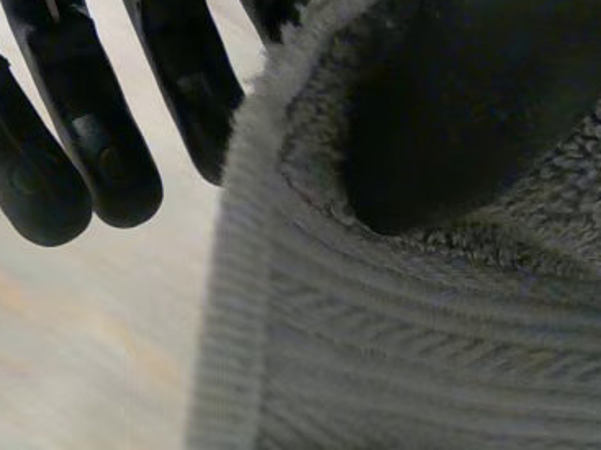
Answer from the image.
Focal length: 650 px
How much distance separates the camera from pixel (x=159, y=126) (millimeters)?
Roughly 605 mm
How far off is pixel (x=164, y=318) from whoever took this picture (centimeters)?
Roughly 55 cm
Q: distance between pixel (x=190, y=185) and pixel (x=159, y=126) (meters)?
Roughly 0.07 m
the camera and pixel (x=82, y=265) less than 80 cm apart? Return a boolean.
True
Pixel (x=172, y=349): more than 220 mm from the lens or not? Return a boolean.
True
